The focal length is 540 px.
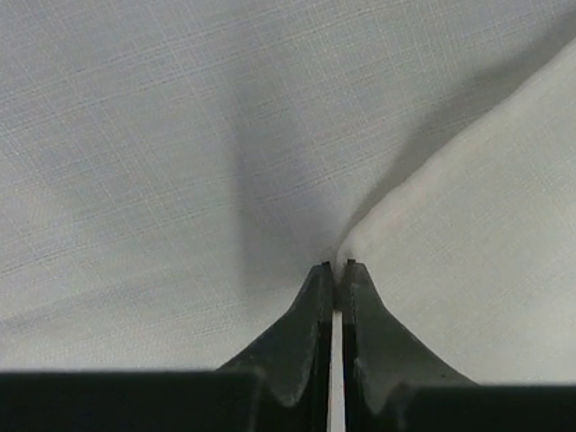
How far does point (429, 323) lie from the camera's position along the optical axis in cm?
17.9

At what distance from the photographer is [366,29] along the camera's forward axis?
5.60 inches

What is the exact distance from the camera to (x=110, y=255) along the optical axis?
16.8 cm

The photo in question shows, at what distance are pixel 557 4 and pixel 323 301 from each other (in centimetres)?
10.3

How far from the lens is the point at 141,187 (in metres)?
0.159

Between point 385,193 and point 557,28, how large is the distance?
0.066 m

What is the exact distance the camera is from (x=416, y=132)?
0.503 ft

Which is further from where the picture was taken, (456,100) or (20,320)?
(20,320)

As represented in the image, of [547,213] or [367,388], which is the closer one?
[367,388]

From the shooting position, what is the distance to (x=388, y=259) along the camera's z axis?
0.169 meters

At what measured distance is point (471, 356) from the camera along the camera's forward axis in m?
0.186

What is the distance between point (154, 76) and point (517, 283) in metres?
0.129

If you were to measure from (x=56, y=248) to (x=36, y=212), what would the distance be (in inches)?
0.47

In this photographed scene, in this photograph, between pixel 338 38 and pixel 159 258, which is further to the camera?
pixel 159 258

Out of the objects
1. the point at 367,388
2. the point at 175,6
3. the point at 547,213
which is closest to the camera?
the point at 367,388

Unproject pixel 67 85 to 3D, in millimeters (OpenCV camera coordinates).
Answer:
(-57, -34, 148)

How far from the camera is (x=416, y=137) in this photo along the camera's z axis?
15.4 centimetres

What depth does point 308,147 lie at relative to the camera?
0.508 ft

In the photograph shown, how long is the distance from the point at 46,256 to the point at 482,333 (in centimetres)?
14.1

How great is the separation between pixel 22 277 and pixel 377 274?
107 mm

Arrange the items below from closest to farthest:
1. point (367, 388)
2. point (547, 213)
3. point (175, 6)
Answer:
point (367, 388) < point (175, 6) < point (547, 213)

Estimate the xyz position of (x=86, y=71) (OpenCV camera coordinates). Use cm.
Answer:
(-5.2, -3.8, 14.6)

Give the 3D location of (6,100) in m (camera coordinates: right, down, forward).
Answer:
(-0.073, -0.030, 0.149)
